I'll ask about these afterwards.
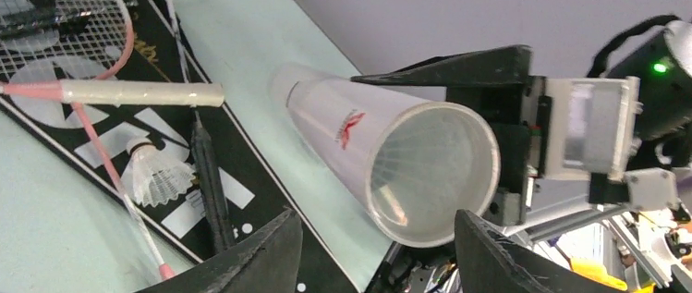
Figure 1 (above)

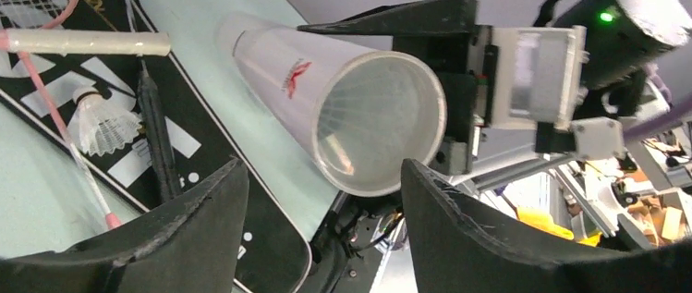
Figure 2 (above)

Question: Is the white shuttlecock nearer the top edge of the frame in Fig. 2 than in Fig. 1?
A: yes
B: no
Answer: A

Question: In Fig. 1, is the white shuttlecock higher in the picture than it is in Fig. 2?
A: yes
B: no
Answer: B

